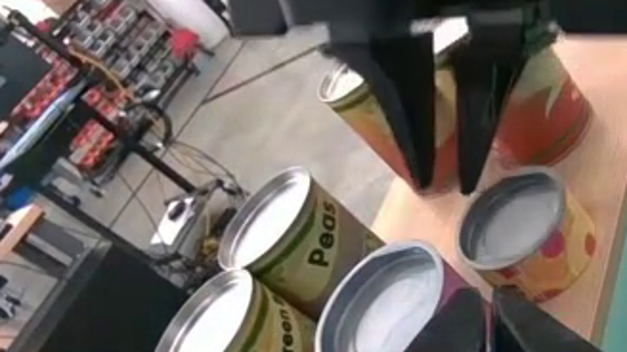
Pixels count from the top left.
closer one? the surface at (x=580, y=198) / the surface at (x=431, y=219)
The surface at (x=580, y=198) is nearer.
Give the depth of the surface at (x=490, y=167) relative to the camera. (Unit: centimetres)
That's 38.5 centimeters.
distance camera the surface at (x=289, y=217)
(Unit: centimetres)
That's 31.8 centimeters.
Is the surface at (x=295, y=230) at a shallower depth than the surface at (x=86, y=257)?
yes
